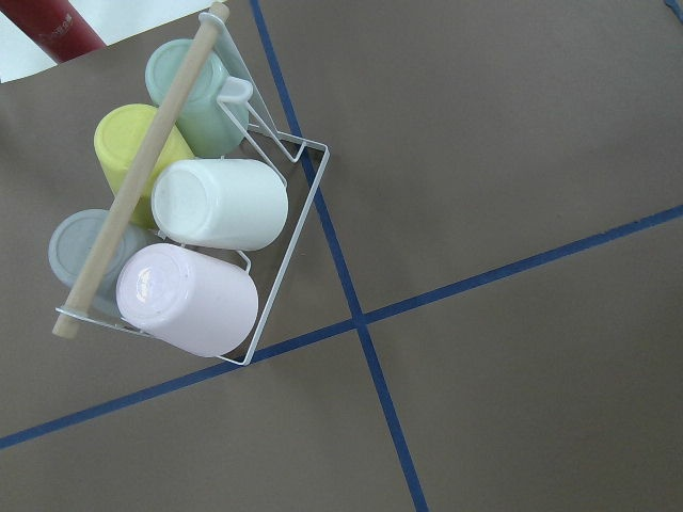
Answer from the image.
Q: Check: the point at (255, 210) nearer than 0.3 metres to camera?
[A] Yes [B] No
A: B
Q: Quick check: how far is the point at (21, 313) from the point at (670, 453)?
[A] 0.605 metres [B] 0.318 metres [C] 0.167 metres [D] 0.088 metres
A: A
Q: Find the distance between the point at (670, 453) and the camera.
[A] 0.398 metres [B] 0.629 metres
A: A
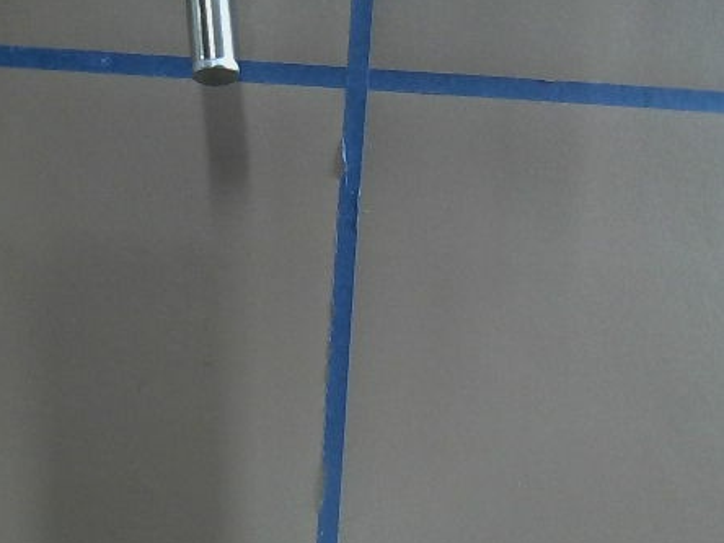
Q: Check: the point at (653, 519) nearer than 0.71 metres to camera?
[A] Yes [B] No
A: A
Q: Quick check: how far is the point at (359, 297) from the point at (388, 48)?
[A] 0.118 metres [B] 0.219 metres
A: A
Q: Find the distance between the point at (278, 291) and the camera.
[A] 0.355 metres [B] 0.211 metres
A: A
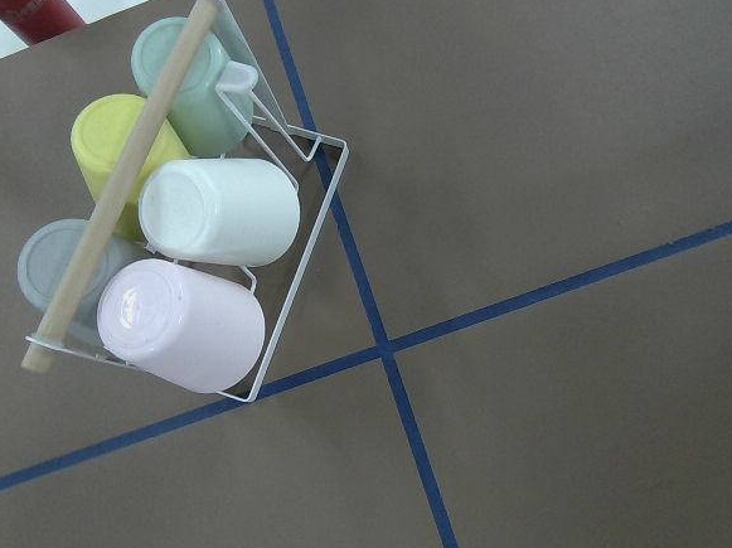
Q: Check: the point at (287, 245) nearer than 0.5 metres to camera?
[A] Yes [B] No
A: A
Q: Quick check: how far is the point at (224, 479) from the point at (519, 299)?
[A] 0.264 metres [B] 0.474 metres
A: A
Q: Find the distance between the point at (728, 164) and the camera.
[A] 2.511 metres [B] 0.459 metres [C] 1.425 metres [D] 0.808 metres
A: B
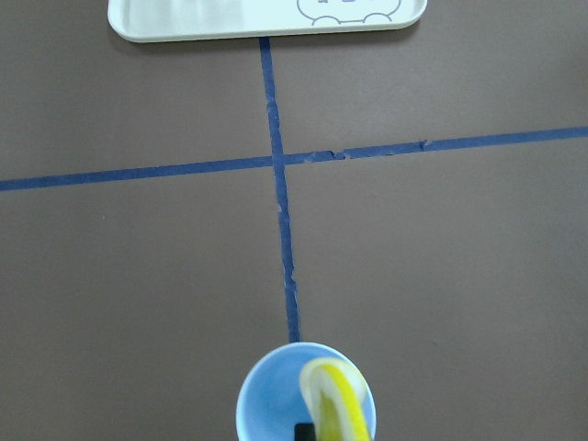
Q: Check: the point at (270, 327) nearer than 0.6 metres to camera?
[A] No [B] Yes
A: B
Q: Quick check: how far is the point at (379, 397) from the point at (181, 283)?
[A] 0.039 metres [B] 0.371 metres [C] 0.175 metres [D] 0.083 metres
A: C
Q: Find the distance between the point at (181, 283) and the camera.
[A] 0.044 metres [B] 0.087 metres [C] 0.339 metres [D] 0.171 metres
A: C
